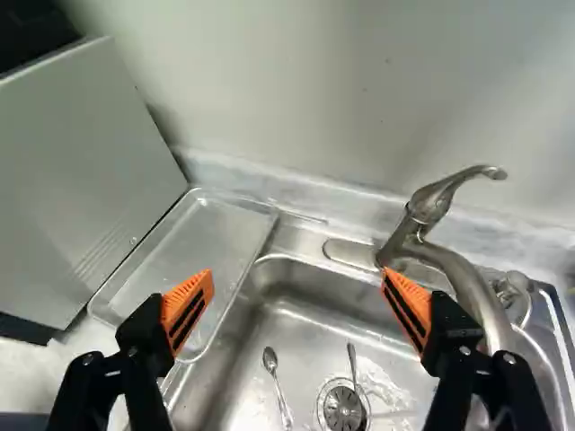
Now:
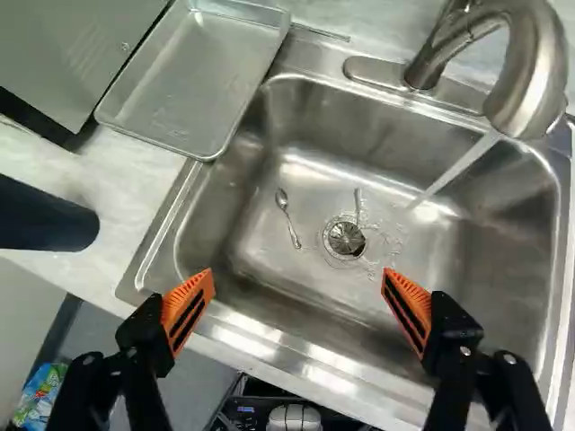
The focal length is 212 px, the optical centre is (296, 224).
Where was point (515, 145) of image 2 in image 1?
hidden
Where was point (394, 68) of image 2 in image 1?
[366, 250]
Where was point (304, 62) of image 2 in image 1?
[289, 243]
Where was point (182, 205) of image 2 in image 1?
hidden
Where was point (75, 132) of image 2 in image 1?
[62, 328]
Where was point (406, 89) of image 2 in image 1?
[378, 270]
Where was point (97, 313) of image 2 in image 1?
out of view
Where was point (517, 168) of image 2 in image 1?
hidden
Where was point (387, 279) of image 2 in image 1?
on the gripper
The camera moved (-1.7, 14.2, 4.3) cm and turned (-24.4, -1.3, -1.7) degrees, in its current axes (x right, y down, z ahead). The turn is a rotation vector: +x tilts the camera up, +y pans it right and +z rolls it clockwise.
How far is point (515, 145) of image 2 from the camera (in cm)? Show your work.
Same point in image 1: hidden, so can't triangulate
Depth by eye ≈ 32.7 cm
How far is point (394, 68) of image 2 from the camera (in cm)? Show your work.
Same point in image 1: (366, 250)
Lens distortion: small
Without the rotation = (366, 250) rotated by (24.4, 1.3, 1.7) degrees = (375, 160)
Parallax in y = 160 - 68 = 92 px
Pixels from centre = 160 - 224 = -64 px
Depth = (focal length * move down - pixels from centre * move ahead) / parallax = (212 * 14.2 - (-64) * 4.3) / 92 = (3010.4 - (-275.2)) / 92 = 3285.6 / 92 = 35.7 cm
